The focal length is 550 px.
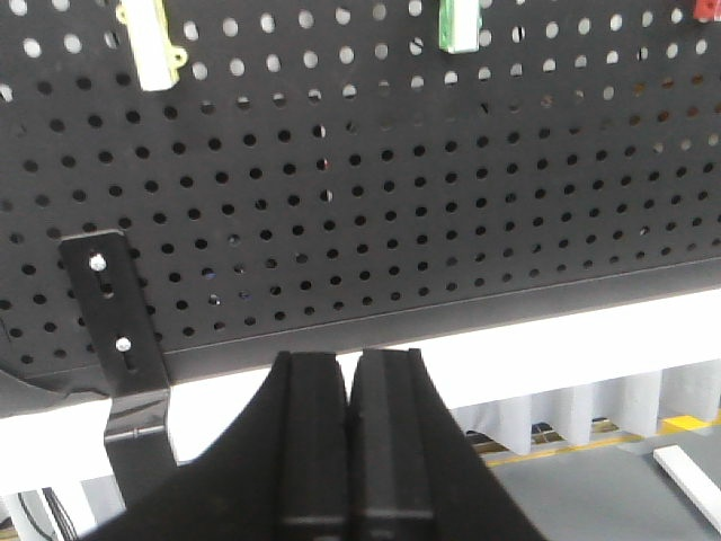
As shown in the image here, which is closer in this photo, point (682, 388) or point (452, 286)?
point (452, 286)

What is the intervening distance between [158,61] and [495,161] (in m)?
0.163

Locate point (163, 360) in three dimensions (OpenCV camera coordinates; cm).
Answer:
(-9.8, 6.1, 29.9)

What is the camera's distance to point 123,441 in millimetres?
275

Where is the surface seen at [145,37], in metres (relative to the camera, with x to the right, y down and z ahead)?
(-0.078, -0.081, 0.218)

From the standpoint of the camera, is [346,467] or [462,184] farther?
[462,184]

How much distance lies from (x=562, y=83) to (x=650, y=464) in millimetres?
1298

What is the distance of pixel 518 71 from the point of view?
267 mm

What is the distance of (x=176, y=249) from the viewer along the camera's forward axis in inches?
10.75

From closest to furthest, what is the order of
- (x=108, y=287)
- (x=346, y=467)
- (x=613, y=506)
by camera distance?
(x=346, y=467) → (x=108, y=287) → (x=613, y=506)

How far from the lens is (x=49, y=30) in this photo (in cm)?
22.7

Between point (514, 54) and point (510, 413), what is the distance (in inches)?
45.49

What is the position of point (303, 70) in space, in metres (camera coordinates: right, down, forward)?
(-0.019, -0.078, 0.248)

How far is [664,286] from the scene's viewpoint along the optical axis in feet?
1.098

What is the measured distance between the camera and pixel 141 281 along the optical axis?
28.1cm

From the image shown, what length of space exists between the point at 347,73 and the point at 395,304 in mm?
127

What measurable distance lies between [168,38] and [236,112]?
0.040 metres

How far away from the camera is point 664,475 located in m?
1.244

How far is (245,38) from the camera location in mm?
239

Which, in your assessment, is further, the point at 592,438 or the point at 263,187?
the point at 592,438

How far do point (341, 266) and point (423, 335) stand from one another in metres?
0.069

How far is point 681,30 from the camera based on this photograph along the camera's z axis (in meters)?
0.269

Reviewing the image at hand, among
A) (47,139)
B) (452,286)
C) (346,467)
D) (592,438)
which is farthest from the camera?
(592,438)
